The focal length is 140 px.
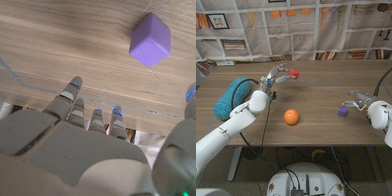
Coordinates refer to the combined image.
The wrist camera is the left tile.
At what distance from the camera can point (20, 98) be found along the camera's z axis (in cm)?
63.1

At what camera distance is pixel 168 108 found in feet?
1.32

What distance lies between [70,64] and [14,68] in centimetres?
17.0

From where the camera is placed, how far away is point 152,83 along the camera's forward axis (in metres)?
0.31

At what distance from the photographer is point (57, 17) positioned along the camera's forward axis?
230 mm

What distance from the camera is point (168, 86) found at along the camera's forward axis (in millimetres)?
309

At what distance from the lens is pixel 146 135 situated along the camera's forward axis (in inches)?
26.69

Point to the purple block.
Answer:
[150, 39]

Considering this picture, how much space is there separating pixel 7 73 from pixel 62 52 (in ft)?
0.79

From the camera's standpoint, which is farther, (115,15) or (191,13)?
(115,15)

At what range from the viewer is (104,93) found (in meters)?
0.42

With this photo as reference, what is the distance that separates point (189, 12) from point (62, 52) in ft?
0.75

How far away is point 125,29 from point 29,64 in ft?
0.87

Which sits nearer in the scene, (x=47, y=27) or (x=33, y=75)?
(x=47, y=27)

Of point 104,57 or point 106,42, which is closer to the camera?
point 106,42

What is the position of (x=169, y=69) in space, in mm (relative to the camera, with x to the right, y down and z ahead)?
(139, -51, 258)

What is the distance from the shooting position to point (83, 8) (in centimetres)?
20.3

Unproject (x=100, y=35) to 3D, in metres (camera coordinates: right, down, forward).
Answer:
(0.005, -0.095, 0.234)
